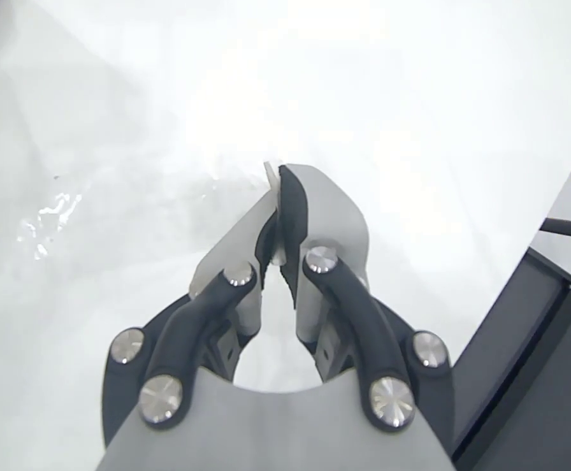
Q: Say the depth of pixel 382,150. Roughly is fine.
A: 15 cm from the camera.
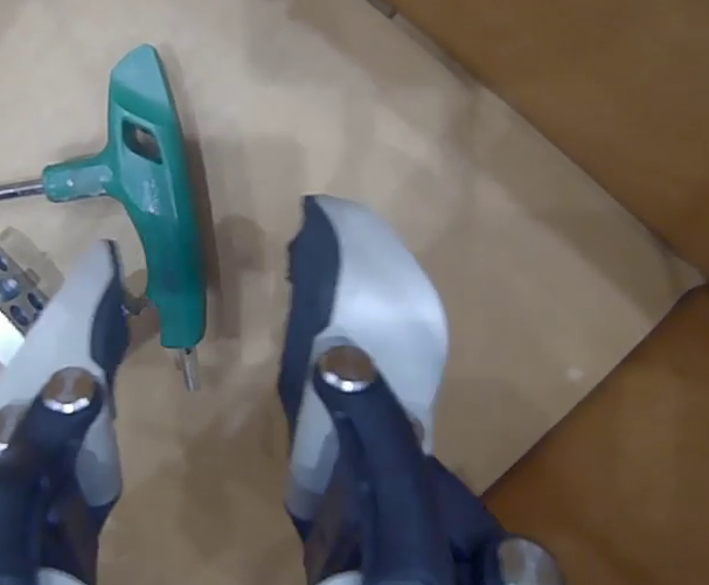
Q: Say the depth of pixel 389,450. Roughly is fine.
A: 8 cm from the camera.
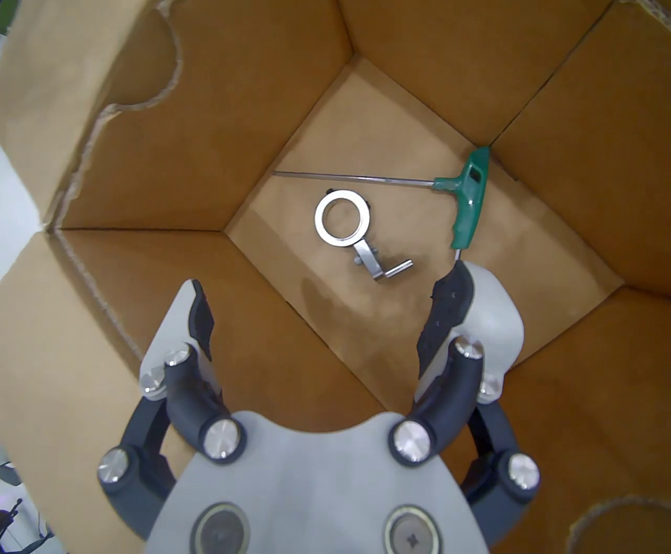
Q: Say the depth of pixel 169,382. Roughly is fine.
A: 7 cm from the camera.
